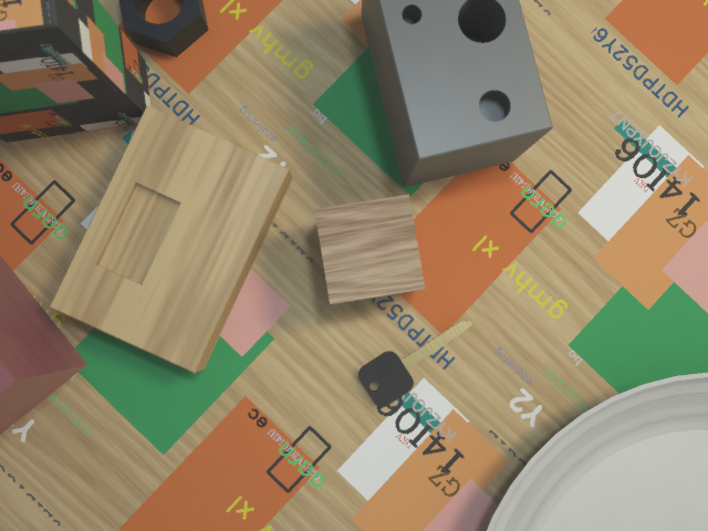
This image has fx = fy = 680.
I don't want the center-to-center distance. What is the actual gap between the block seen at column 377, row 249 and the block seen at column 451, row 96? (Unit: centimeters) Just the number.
0.9
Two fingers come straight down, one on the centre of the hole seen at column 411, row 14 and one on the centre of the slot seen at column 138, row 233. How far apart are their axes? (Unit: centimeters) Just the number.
13.0
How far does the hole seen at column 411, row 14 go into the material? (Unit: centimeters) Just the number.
1.1
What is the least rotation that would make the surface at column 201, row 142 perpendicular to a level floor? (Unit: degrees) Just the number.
90
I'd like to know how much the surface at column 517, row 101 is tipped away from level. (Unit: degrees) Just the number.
0
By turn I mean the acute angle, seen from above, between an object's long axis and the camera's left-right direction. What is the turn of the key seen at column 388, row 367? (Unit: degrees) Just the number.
33
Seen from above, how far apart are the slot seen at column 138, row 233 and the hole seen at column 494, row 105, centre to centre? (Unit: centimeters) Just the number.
14.2
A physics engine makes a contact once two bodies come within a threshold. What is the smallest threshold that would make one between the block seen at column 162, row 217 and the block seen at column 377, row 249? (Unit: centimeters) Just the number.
1.8
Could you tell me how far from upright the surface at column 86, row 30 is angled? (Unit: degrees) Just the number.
0
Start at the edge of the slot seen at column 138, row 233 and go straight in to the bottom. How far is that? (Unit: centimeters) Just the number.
0.3
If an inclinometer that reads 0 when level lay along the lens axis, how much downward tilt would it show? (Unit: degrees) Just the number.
86
